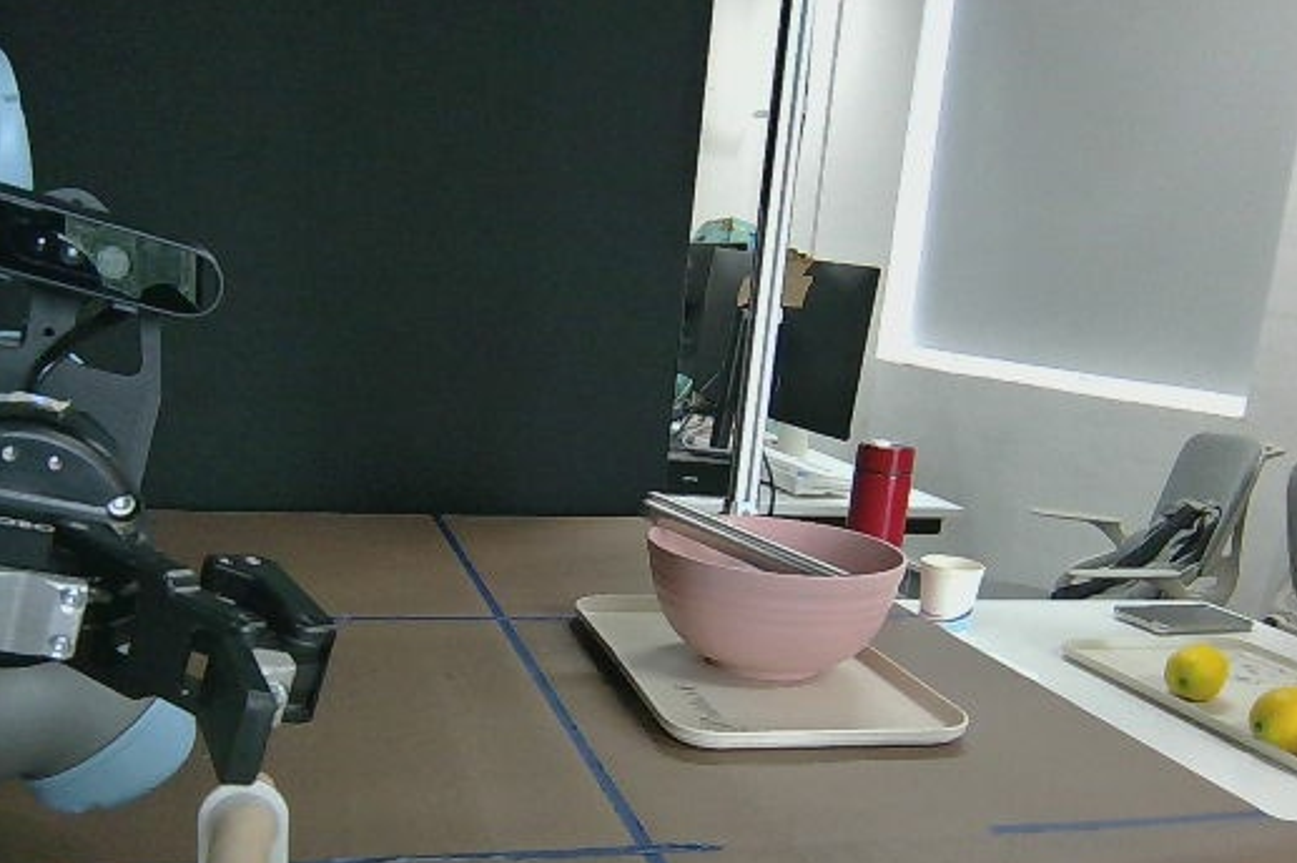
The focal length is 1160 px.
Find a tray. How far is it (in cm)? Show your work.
Position in the image: (864, 701)
Edge pixels: (611, 656), (955, 739)
Size in the image = √((955 - 611)² + (739 - 656)²) = 354 px
Real size ≈ 25.5 cm
Distance from the camera = focal length · real size / size in the image = 1160 · 25.5 / 354 = 83.6 cm
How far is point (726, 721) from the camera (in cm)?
78.9
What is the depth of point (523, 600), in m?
1.05
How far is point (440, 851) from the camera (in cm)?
60.0
